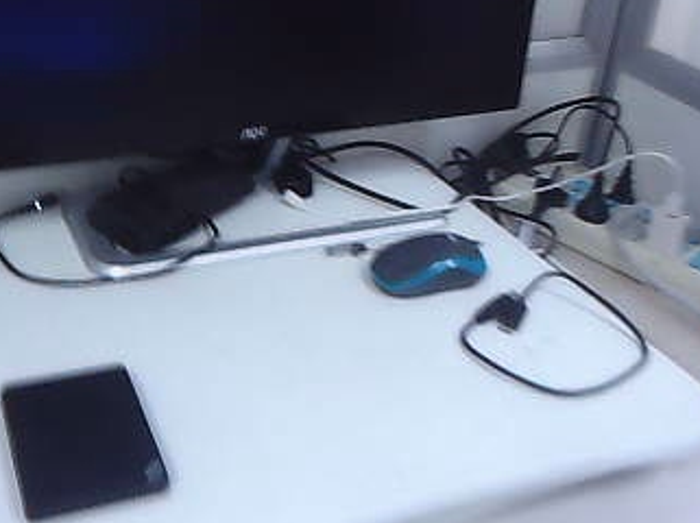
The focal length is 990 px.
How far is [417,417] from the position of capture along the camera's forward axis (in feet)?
2.194

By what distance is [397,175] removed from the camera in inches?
38.98

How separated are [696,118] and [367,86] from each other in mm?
368

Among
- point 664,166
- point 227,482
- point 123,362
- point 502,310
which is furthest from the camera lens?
point 664,166

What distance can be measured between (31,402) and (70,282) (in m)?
0.166

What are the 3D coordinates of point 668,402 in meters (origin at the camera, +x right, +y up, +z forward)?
(0.227, -0.100, 0.710)

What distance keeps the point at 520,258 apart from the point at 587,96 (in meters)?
0.296

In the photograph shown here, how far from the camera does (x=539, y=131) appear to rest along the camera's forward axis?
109.8cm

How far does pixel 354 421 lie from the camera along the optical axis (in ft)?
2.168

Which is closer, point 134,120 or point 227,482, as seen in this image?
point 227,482

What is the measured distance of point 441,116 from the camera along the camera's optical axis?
0.897 m

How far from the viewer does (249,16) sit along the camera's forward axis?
2.527 ft

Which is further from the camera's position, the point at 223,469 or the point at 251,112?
the point at 251,112

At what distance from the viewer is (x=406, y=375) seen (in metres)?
0.709

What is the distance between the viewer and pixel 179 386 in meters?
0.675

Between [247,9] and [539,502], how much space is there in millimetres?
427

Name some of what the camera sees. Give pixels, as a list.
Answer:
- data cable (509, 312)

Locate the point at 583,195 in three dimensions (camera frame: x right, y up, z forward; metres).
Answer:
(0.238, 0.068, 1.006)
